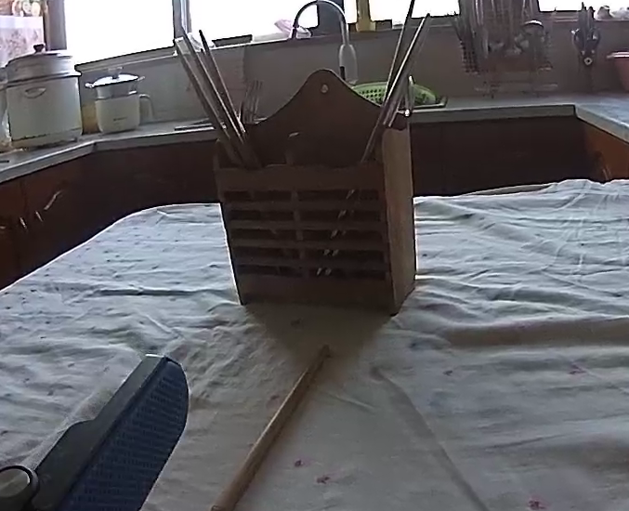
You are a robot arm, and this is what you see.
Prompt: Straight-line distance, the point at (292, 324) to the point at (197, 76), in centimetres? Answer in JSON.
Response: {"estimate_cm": 21.2}

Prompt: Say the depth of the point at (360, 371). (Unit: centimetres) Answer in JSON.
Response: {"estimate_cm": 35.6}

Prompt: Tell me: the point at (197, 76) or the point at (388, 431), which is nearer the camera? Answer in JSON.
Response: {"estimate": "point at (388, 431)"}

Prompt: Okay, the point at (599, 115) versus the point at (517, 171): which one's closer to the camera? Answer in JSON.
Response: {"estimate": "point at (599, 115)"}

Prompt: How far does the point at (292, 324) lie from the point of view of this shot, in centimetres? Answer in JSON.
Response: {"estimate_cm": 43.4}

